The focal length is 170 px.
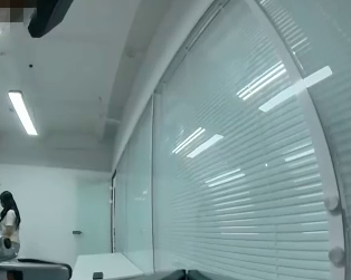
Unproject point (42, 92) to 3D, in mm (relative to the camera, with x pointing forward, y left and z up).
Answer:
(2779, 2407, 982)

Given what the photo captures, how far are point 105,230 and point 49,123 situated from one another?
278.1 centimetres

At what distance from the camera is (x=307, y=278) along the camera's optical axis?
0.23 meters

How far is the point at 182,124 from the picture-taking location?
3.262 feet

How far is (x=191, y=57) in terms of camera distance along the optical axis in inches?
43.03

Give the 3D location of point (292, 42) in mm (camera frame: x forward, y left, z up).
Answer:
(450, -348, 326)

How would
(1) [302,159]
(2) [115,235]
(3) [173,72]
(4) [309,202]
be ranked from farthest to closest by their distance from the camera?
(2) [115,235] → (3) [173,72] → (1) [302,159] → (4) [309,202]

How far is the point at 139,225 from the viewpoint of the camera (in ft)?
4.57

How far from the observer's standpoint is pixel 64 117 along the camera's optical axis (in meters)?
3.47

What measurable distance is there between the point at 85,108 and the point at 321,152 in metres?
3.81

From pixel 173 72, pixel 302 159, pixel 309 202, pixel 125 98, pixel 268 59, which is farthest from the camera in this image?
pixel 125 98

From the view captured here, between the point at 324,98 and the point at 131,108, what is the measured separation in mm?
2505

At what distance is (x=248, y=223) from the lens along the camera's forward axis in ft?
1.44

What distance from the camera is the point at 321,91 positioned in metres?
0.35

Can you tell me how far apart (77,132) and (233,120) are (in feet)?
14.06

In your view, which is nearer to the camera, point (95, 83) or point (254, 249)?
point (254, 249)

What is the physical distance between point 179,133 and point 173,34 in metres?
1.02

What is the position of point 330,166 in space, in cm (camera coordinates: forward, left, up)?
(27.2, -32.4, -3.7)

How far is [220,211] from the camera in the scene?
0.56 m

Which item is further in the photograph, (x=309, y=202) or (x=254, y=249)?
(x=254, y=249)

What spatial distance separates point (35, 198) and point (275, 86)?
4576mm

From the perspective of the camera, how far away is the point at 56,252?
2.70m

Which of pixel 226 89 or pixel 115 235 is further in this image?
pixel 115 235
